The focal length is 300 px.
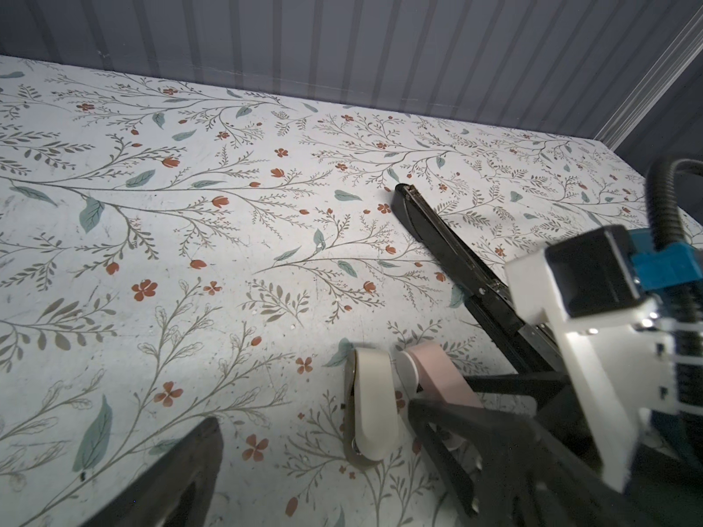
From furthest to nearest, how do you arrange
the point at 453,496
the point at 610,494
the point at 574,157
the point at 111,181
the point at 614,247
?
the point at 574,157
the point at 111,181
the point at 453,496
the point at 614,247
the point at 610,494

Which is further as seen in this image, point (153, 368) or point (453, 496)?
point (153, 368)

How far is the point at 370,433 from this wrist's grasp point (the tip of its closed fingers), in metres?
0.072

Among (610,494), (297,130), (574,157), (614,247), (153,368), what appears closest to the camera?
(610,494)

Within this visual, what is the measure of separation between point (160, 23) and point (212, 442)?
520mm

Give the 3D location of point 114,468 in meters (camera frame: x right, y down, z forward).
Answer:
(-0.125, 0.101, 0.163)

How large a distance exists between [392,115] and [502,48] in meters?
0.233

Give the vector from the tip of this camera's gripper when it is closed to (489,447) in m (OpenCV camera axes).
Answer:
(0.057, 0.025, 0.034)

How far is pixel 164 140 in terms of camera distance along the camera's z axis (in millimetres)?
336

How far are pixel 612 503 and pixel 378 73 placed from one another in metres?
0.568

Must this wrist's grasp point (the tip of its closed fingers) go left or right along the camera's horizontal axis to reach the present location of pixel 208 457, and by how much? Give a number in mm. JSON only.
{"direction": "left", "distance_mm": 46}

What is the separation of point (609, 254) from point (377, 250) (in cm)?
20.6

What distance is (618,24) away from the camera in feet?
1.686

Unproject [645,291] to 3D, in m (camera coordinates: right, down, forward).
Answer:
(0.108, 0.010, 0.103)

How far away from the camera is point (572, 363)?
117mm

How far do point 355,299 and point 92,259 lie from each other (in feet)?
0.667

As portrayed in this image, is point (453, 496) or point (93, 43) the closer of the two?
point (453, 496)

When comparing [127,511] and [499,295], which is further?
[499,295]

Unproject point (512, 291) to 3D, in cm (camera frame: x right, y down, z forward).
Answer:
(7.6, 1.2, 13.5)

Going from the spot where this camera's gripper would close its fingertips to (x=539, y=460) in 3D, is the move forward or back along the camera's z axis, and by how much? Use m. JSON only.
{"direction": "back", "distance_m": 0.018}

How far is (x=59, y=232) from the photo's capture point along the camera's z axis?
24.3 cm

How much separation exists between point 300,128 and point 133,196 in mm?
219

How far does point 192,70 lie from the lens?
456 mm

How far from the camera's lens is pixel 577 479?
0.210 ft

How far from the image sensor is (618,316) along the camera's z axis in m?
0.105

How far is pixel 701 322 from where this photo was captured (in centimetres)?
9.3

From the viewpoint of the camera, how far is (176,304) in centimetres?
22.5
